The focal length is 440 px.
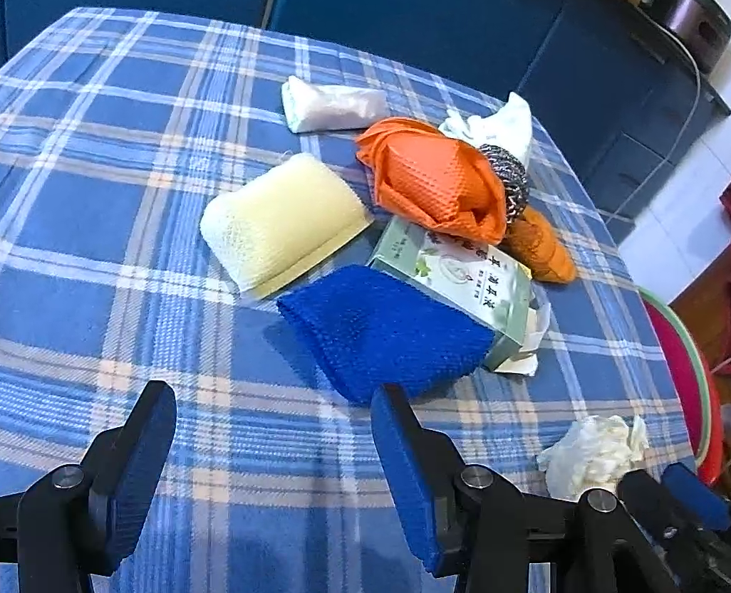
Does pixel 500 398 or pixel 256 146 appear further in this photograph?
pixel 256 146

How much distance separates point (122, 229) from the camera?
0.590 ft

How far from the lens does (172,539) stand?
119 millimetres

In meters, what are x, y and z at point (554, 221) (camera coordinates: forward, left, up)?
(0.347, -0.163, 0.060)

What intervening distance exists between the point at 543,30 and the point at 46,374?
2.667 feet

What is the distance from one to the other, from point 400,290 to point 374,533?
3.77 inches

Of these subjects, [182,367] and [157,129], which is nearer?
[182,367]

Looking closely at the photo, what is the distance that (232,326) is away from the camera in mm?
176

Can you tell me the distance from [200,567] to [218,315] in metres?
0.102

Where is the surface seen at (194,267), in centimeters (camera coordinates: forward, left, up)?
(18.5, 7.6, 1.3)

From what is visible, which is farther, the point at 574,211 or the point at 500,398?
the point at 574,211

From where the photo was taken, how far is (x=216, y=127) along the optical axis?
250 mm

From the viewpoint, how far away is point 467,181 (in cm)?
19.8

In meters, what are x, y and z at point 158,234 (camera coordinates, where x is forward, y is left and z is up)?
(0.187, 0.095, 0.029)

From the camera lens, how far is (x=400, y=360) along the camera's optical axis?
0.161 meters

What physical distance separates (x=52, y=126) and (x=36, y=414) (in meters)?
0.179

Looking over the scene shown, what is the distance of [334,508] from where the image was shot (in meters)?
0.149

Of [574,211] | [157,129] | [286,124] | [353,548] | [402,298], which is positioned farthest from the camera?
[574,211]

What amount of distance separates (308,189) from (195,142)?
8.5 centimetres

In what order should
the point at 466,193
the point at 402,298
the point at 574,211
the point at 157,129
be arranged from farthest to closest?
1. the point at 574,211
2. the point at 157,129
3. the point at 466,193
4. the point at 402,298

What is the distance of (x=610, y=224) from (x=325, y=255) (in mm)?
1261

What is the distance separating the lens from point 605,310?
0.998 ft

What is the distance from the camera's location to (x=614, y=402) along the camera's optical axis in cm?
24.9
